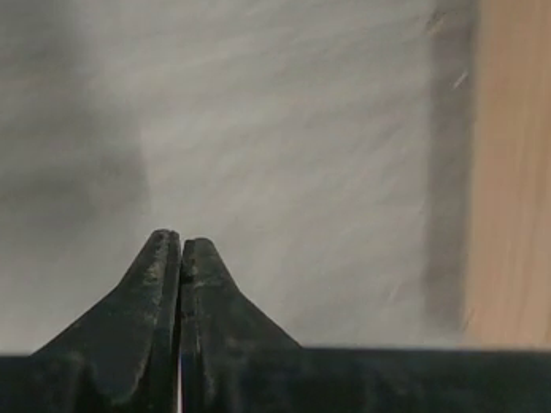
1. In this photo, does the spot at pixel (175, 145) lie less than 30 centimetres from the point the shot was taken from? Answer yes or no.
yes
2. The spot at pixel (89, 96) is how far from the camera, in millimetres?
approximately 166 millimetres
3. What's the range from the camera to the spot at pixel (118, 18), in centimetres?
approximately 16 centimetres
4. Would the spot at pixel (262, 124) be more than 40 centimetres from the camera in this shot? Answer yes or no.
no
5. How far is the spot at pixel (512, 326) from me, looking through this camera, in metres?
approximately 0.23 metres
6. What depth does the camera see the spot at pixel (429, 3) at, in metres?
approximately 0.21 metres
